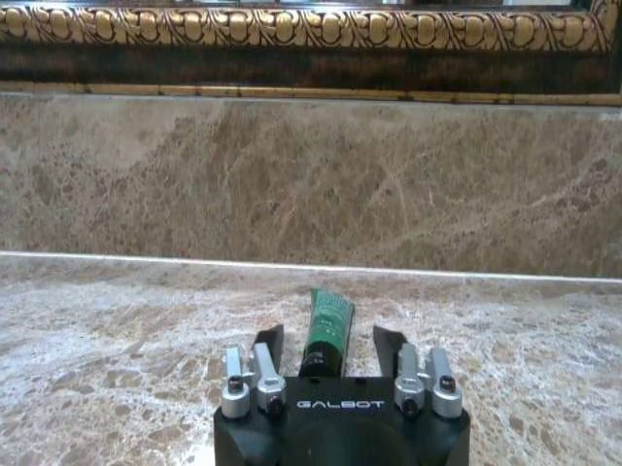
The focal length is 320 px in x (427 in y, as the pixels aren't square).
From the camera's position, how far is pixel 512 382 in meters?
0.20

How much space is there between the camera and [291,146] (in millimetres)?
284

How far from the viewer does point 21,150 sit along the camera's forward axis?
304mm

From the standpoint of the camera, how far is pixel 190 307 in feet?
0.84

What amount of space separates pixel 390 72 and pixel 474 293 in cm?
16.2

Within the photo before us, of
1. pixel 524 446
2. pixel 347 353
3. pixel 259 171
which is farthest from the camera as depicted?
pixel 259 171

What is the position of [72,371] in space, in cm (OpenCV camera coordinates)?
(-15.2, 6.2, 19.7)

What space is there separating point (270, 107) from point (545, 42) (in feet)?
0.76

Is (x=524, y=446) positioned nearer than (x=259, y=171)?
Yes

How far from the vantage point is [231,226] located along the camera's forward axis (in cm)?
30.8

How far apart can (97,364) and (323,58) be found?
0.767 feet

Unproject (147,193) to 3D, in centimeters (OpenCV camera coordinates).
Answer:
(-16.2, -3.4, 30.6)

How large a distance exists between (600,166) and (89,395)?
1.349ft

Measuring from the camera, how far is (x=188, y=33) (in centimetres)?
25.7

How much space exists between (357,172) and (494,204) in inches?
5.02

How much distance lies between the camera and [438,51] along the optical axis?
253 mm

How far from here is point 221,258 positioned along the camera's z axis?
0.32 meters

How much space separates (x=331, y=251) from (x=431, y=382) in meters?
0.18

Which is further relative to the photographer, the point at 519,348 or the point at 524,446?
the point at 519,348

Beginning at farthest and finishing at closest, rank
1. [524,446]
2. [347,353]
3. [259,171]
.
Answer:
[259,171] > [347,353] > [524,446]

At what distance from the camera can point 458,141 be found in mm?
275

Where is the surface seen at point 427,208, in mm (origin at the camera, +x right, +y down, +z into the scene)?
(105, -22, 290)

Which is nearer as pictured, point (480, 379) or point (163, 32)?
point (480, 379)
